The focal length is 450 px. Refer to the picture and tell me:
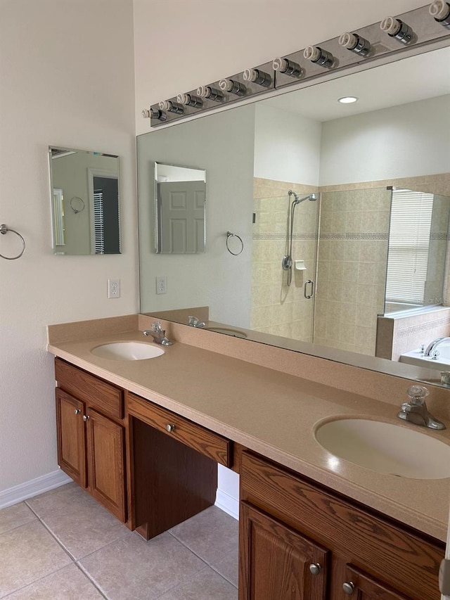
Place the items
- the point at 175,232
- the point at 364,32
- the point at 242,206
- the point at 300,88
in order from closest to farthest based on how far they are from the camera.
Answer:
1. the point at 364,32
2. the point at 300,88
3. the point at 242,206
4. the point at 175,232

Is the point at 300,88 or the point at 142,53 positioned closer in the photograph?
the point at 300,88

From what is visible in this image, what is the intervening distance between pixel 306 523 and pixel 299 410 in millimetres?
373

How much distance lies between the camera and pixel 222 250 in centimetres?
225

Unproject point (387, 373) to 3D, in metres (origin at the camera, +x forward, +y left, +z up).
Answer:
(1.56, -0.57, -0.26)

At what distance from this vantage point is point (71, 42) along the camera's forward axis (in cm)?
224

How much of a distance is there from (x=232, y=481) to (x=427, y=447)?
3.98 feet

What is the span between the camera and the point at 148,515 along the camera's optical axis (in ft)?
6.64

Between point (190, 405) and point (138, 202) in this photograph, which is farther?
point (138, 202)

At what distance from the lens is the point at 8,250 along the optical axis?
6.98 ft

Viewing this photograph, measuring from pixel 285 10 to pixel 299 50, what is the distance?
175 mm

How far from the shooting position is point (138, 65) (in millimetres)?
2463

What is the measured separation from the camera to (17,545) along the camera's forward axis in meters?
2.02

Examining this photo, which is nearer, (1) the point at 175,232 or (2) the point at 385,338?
(2) the point at 385,338

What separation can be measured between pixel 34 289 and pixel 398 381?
1.74 meters

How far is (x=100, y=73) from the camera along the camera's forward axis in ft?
7.73

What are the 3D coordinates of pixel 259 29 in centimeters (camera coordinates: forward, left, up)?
(181, -14, 110)

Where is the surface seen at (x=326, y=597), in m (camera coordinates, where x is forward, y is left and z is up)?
(1.15, -0.26, -0.77)

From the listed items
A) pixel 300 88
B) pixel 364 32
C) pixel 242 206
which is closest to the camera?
pixel 364 32

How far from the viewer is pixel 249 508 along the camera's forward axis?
132 centimetres

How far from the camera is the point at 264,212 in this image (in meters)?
1.98

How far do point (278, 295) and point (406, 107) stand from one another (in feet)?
2.77

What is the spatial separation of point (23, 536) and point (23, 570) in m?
0.23
